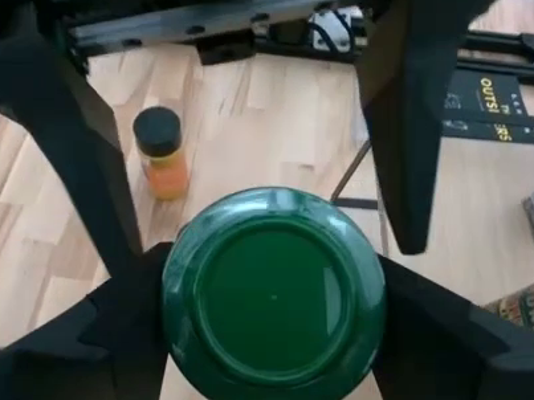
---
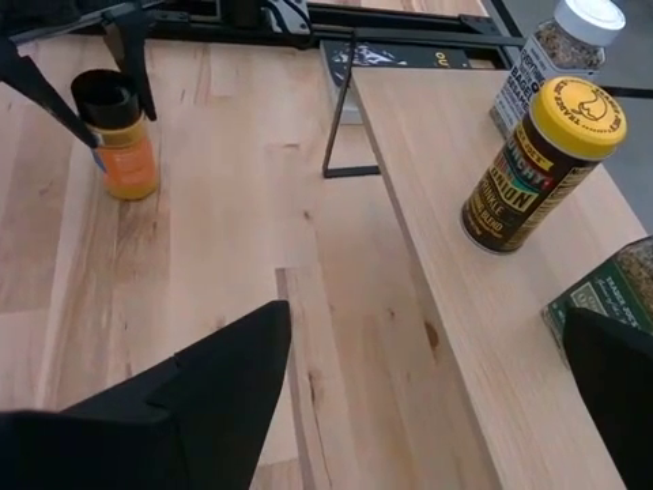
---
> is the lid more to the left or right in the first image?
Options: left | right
left
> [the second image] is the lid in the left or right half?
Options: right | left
right
